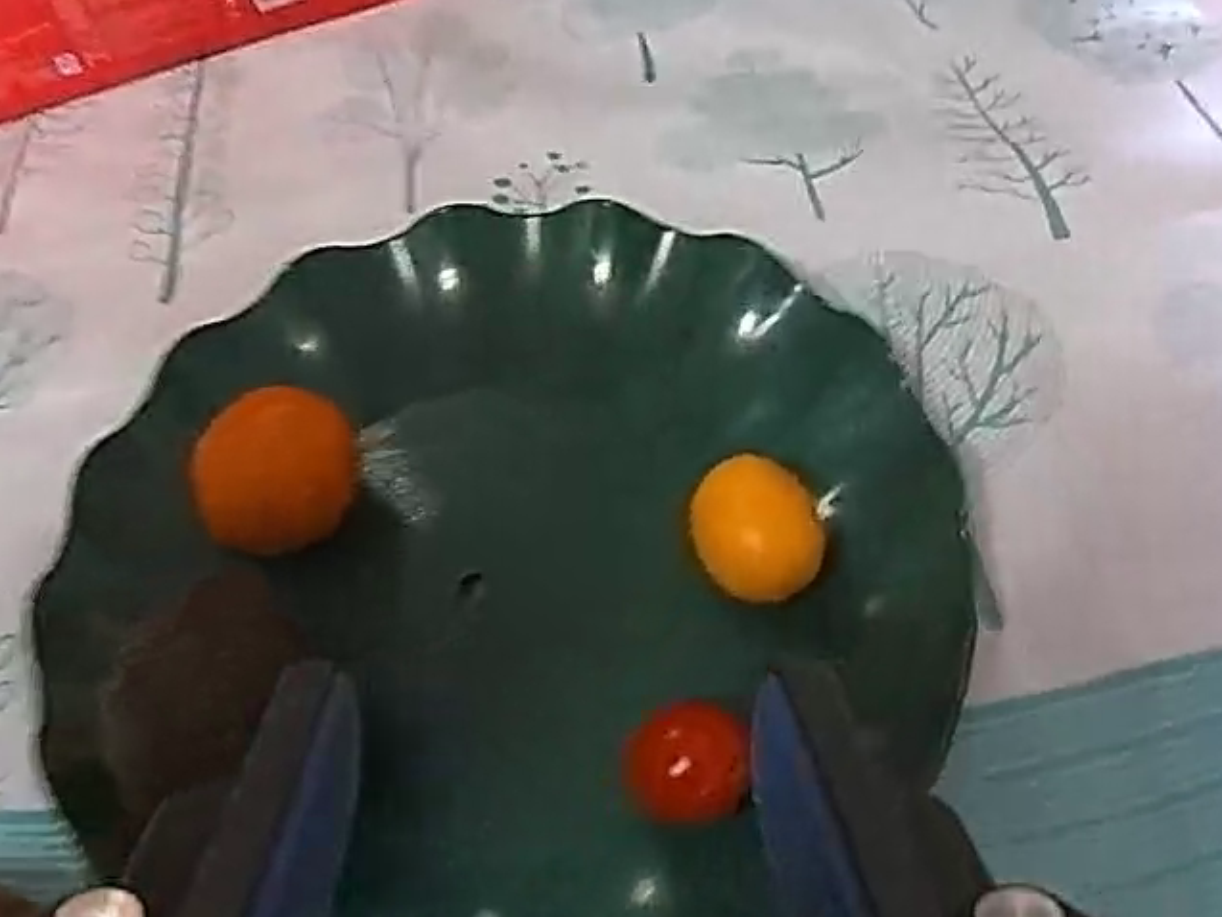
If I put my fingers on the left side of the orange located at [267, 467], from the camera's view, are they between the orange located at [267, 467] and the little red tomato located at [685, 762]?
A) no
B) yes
A)

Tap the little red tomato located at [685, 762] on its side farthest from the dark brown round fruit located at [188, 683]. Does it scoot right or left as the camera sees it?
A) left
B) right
A)

